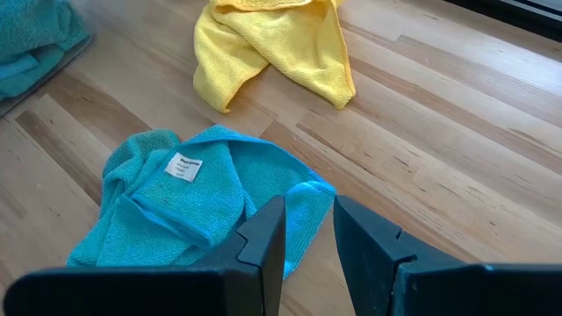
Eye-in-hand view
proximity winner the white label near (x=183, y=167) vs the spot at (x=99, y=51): the white label near (x=183, y=167)
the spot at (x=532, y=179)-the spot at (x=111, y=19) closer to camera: the spot at (x=532, y=179)
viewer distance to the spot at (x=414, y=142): 262 mm
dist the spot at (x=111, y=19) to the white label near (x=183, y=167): 269 mm
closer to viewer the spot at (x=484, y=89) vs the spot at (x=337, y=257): the spot at (x=337, y=257)
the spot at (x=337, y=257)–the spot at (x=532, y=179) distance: 178 mm
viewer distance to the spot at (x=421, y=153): 257 mm
